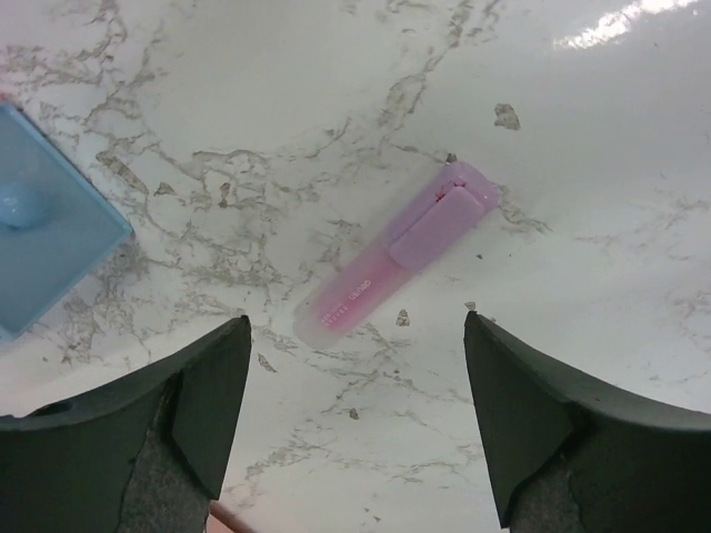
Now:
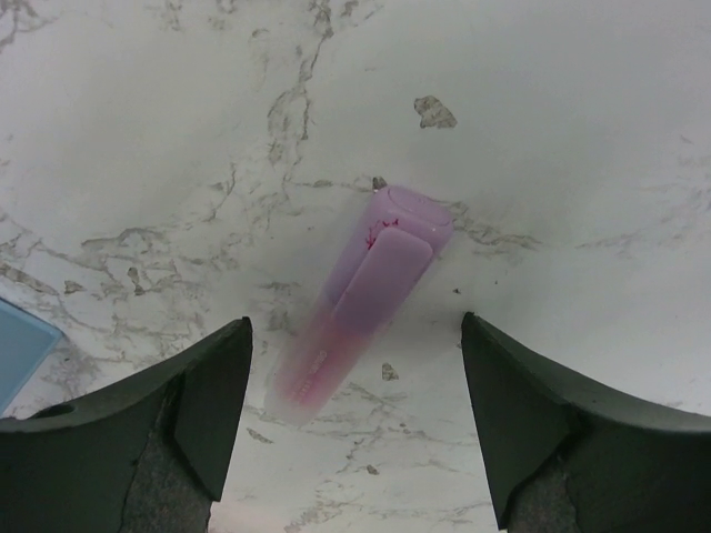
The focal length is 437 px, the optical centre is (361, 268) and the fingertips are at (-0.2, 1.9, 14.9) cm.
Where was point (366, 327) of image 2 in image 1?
[412, 265]
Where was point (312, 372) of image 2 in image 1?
[351, 298]
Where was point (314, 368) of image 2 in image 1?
[355, 294]
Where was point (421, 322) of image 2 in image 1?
[444, 278]
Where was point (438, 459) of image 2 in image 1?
[414, 410]
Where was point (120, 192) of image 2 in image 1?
[249, 118]
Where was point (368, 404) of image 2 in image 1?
[375, 346]
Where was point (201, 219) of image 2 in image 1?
[305, 155]
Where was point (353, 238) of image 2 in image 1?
[420, 195]
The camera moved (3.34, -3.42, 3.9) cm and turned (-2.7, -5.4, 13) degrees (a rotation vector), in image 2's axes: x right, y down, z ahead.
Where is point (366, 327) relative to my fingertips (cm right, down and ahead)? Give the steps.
In image 1: (412, 265)
Lens distortion: small
Corrected for the turn = (412, 265) rotated by (2.7, 5.4, -13) degrees = (450, 228)
Shift in y = 228 - 327 = -99 px
Pixels from centre = 228 - 268 = -40 px
Depth = (focal length * move down - pixels from centre * move ahead) / shift = (437 * (-3.42) - (-40) * 3.9) / (-99) = (-1494.54 - (-156)) / (-99) = -1338.54 / (-99) = 13.5 cm
Right of the camera = (x - centre x) * depth / focal length = (366 - 361) * 13.5 / 437 = 0.2 cm
Down from the camera = (y - centre y) * depth / focal length = (327 - 268) * 13.5 / 437 = 1.8 cm
From the fingertips = (right, down, depth) - fingertips = (0.2, 1.8, 13.5) - (-0.2, 1.9, 14.9) = (0.4, -0.1, -1.4) cm
Is that point where the fingertips would close? maybe
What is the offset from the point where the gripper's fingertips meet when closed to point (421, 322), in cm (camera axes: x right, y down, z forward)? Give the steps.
In image 1: (444, 278)
Lens distortion: small
Corrected for the turn = (444, 278) rotated by (2.7, 5.4, -13) degrees = (485, 233)
Shift in y = 233 - 322 = -89 px
Pixels from centre = 233 - 268 = -35 px
Depth = (focal length * move down - pixels from centre * move ahead) / shift = (437 * (-3.42) - (-35) * 3.9) / (-89) = (-1494.54 - (-136.5)) / (-89) = -1358.04 / (-89) = 15.3 cm
Right of the camera = (x - centre x) * depth / focal length = (421 - 361) * 15.3 / 437 = 2.1 cm
Down from the camera = (y - centre y) * depth / focal length = (322 - 268) * 15.3 / 437 = 1.9 cm
From the fingertips = (right, down, depth) - fingertips = (2.1, 1.9, 15.3) - (-0.2, 1.9, 14.9) = (2.3, 0.0, 0.4) cm
Is that point where the fingertips would close? maybe
